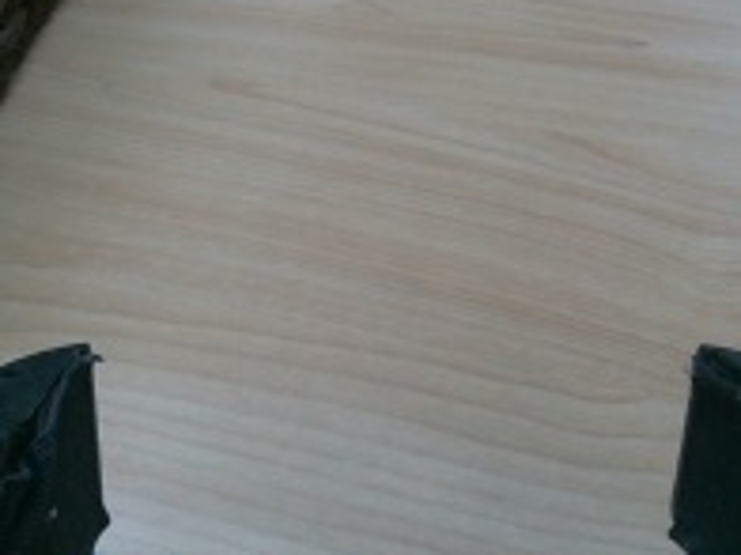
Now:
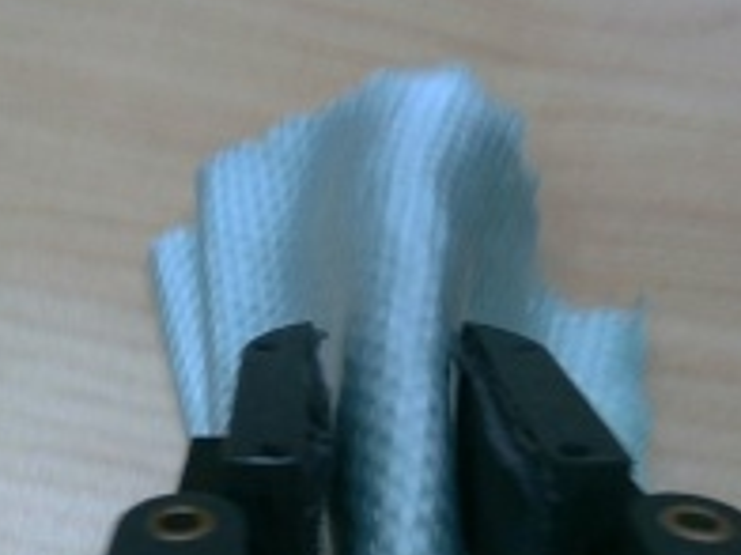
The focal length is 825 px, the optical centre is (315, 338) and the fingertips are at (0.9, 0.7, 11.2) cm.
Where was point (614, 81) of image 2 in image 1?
out of view
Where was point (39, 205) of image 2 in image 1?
[330, 338]
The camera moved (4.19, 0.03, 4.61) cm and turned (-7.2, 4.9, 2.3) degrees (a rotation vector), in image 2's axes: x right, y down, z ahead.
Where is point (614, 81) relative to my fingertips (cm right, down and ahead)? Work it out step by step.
Same point in image 1: out of view, so can't triangulate
Estimated depth ≈ 19.0 cm
Right of the camera = (x - centre x) · depth / focal length = (614 - 315) · 19.0 / 825 = 6.9 cm
Down from the camera = (y - centre y) · depth / focal length = (81 - 338) · 19.0 / 825 = -5.9 cm
Offset = (right, down, depth) - fingertips = (6.9, -5.9, 19.0) - (0.9, 0.7, 11.2) = (6.0, -6.6, 7.8) cm
Between the fingers? no
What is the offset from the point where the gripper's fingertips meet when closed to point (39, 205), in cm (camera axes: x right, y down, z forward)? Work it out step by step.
Same point in image 1: (330, 338)
Lens distortion: small
Without the rotation = (330, 338) rotated by (7.2, -4.9, -2.3) degrees = (257, 234)
Parallax in x = 257 - 39 = 218 px
Pixels from centre = 257 - 315 = -58 px
Depth = (focal length · move right - pixels from centre · move ahead) / parallax = (825 · 4.19 - (-58) · 4.61) / 218 = (3456.75 - (-267.38)) / 218 = 3724.13 / 218 = 17.1 cm
Right of the camera = (x - centre x) · depth / focal length = (39 - 315) · 17.1 / 825 = -5.7 cm
Down from the camera = (y - centre y) · depth / focal length = (205 - 338) · 17.1 / 825 = -2.8 cm
Offset = (right, down, depth) - fingertips = (-5.7, -2.8, 17.1) - (0.9, 0.7, 11.2) = (-6.6, -3.5, 5.9) cm
Between the fingers? no
